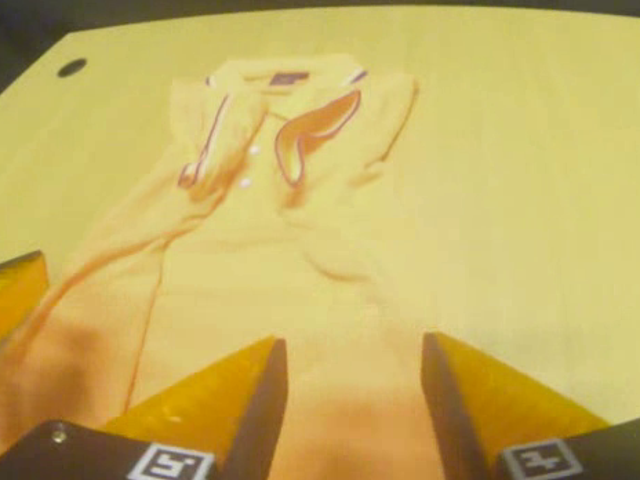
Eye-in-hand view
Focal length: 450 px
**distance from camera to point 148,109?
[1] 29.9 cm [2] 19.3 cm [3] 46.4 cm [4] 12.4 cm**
[3]

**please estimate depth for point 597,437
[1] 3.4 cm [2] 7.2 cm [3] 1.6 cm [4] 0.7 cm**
[2]

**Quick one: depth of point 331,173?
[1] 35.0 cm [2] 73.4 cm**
[1]

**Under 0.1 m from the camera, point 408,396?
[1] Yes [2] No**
[2]

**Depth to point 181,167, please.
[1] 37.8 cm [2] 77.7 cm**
[1]

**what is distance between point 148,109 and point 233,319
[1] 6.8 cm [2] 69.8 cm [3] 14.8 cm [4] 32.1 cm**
[4]

